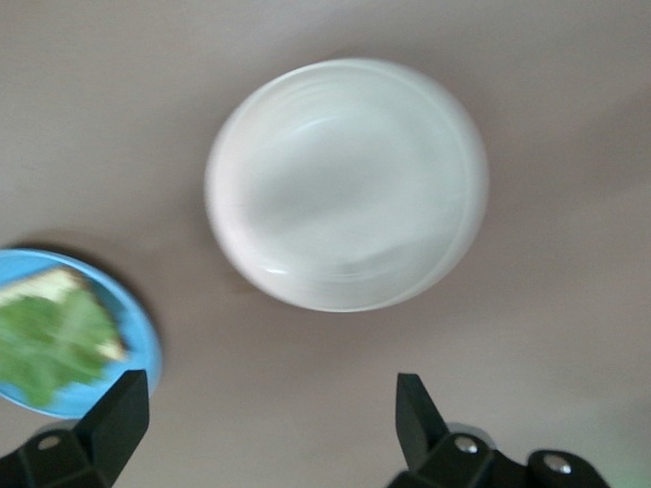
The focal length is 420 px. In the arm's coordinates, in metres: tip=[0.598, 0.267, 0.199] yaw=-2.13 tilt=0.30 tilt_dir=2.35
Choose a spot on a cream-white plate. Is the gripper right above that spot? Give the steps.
Cream-white plate: at (346, 185)
Going straight down, the gripper lands at: (304, 206)
Error right in the image ≈ 0.033 m
Error up in the image ≈ 0.018 m
Image right, in the arm's axes = (cos(yaw), sin(yaw)) = (cos(-2.13), sin(-2.13)) = (-0.531, -0.848)
Image up, in the arm's axes = (-sin(yaw), cos(yaw)) = (0.848, -0.531)
Move = error right · image right + error up · image up = 0.033 · (-0.531, -0.848) + 0.018 · (0.848, -0.531) = (-0.002, -0.038) m
Target = tip + move = (0.598, 0.267) + (-0.002, -0.038) = (0.596, 0.229) m
Length of the move = √((-0.002)² + (-0.038)²) = 0.038 m
Lined up (within 0.02 m)? 0.038 ≥ 0.02, so no
